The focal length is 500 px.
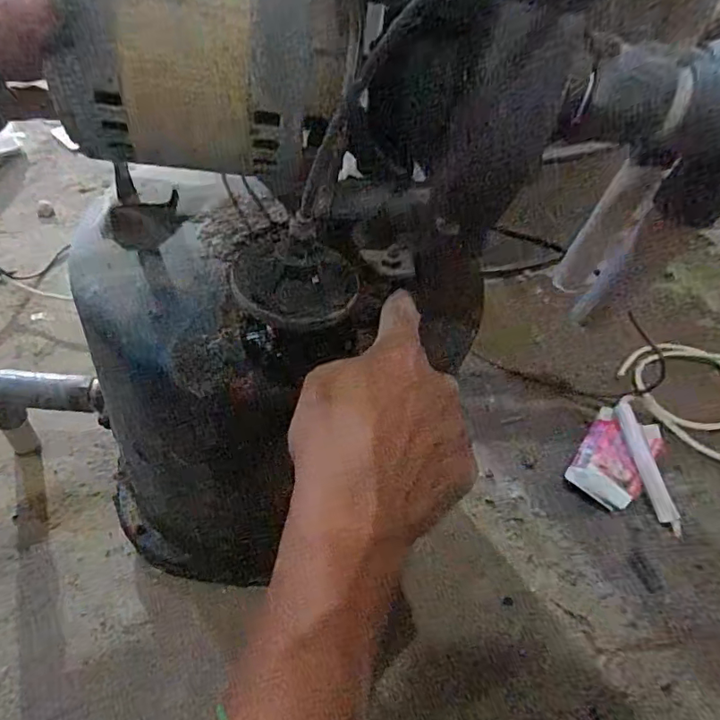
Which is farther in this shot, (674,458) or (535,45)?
(674,458)

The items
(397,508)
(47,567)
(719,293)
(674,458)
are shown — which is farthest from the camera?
(719,293)

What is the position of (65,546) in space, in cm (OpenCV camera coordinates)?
(-33.2, 21.3, 50.9)

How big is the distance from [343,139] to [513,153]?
10.0 cm

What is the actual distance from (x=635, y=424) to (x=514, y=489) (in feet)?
0.602

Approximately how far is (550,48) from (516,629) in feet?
1.655

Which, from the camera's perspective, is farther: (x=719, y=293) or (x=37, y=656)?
(x=719, y=293)

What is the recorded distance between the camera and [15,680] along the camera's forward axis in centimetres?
41.3

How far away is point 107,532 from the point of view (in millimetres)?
524

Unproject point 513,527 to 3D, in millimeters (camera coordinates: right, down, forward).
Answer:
(180, 205, 596)

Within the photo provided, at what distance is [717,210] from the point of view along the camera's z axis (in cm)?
44.0

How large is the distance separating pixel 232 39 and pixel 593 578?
0.592m

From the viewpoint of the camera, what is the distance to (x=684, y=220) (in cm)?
45.4

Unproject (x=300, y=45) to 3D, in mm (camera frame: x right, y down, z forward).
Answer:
(-32, -154, 269)

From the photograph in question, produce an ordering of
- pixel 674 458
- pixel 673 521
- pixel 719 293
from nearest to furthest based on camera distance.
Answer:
pixel 673 521 < pixel 674 458 < pixel 719 293

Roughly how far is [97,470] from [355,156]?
1.619 ft

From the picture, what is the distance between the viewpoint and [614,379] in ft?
2.539

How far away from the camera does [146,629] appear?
460 millimetres

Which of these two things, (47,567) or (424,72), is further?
(47,567)

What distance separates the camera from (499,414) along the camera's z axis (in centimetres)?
71.9

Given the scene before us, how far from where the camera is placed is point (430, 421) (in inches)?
9.58

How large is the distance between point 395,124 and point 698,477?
2.031 feet

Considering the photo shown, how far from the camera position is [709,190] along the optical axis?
0.435 metres
